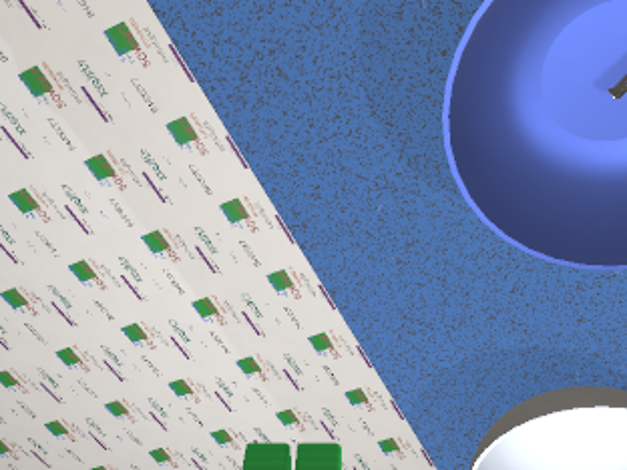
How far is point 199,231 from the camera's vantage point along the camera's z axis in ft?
5.263

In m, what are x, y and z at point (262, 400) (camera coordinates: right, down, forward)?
(-0.131, 0.431, 1.882)

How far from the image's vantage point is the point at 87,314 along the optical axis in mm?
1772

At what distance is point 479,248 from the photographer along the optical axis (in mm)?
448

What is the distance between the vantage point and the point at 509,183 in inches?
15.39

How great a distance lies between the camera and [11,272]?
172.1 cm

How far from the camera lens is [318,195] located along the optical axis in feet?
1.439

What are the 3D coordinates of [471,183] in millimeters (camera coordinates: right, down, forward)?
(82, -27, 372)

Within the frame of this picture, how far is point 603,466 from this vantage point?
0.540 meters

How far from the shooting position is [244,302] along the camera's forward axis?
1.703 m

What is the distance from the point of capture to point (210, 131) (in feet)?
4.810
